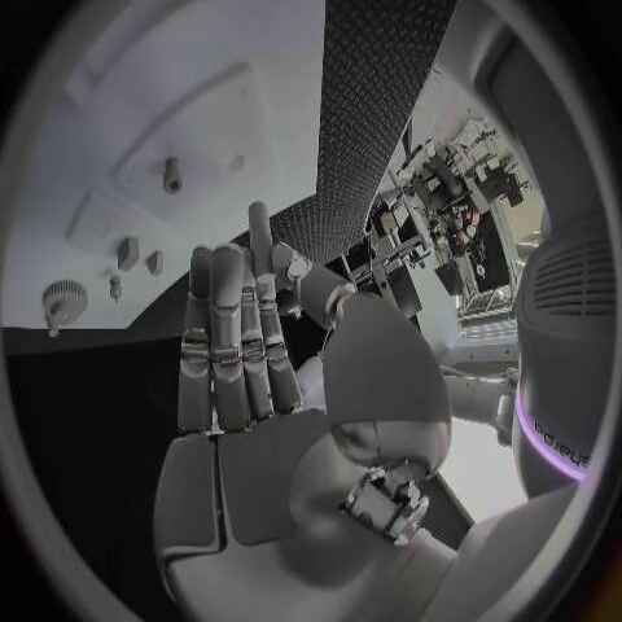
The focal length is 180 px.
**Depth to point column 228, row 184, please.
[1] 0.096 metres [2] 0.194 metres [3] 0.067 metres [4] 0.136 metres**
[4] 0.136 metres

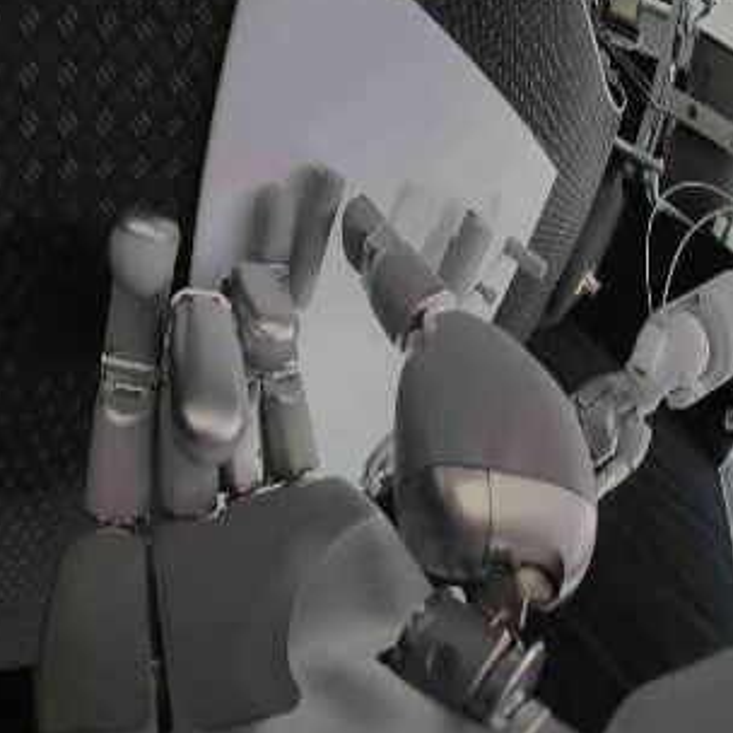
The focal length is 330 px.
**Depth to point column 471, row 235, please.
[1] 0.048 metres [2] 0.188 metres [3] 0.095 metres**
[2] 0.188 metres

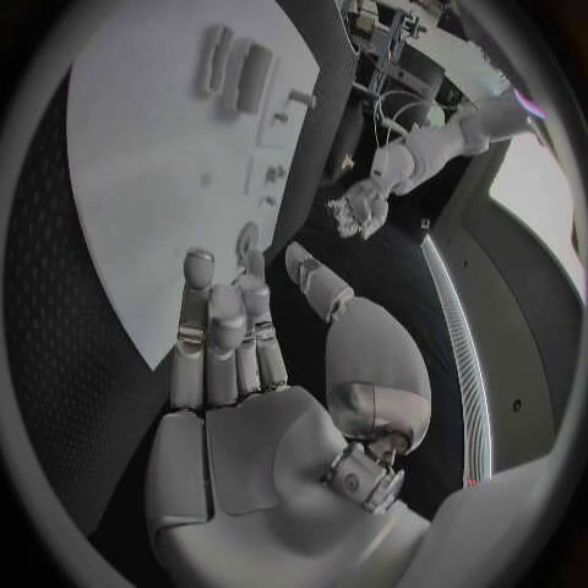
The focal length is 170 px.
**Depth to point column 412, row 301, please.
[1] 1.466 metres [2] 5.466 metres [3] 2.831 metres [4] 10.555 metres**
[1] 1.466 metres

